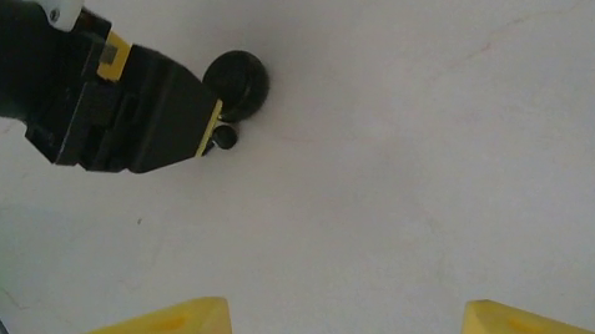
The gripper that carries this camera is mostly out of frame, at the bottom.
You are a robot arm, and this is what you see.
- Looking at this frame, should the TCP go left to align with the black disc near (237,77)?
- Yes.
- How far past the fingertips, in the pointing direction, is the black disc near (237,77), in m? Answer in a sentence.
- Moving straight along its axis, the tool tip reaches the level of the black disc near (237,77) after 0.233 m.
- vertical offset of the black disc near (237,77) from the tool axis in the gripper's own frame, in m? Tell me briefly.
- Move the gripper 0.030 m down.
